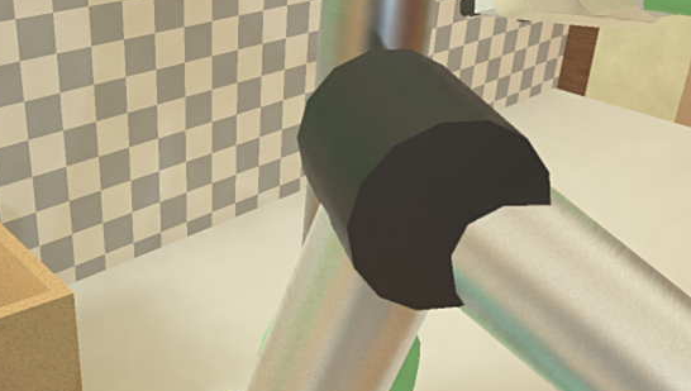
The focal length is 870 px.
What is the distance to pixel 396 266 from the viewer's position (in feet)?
1.217

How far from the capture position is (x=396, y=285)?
375 millimetres

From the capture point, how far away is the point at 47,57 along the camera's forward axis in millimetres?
850

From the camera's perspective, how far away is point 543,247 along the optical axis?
1.207ft

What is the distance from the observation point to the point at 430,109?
0.359 meters

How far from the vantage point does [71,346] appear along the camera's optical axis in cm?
66.4

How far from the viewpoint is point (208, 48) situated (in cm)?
101.0

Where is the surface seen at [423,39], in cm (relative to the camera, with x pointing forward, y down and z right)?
(53.8, -9.4, 4.7)

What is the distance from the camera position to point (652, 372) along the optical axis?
358mm

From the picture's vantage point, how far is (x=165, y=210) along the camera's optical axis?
41.06 inches
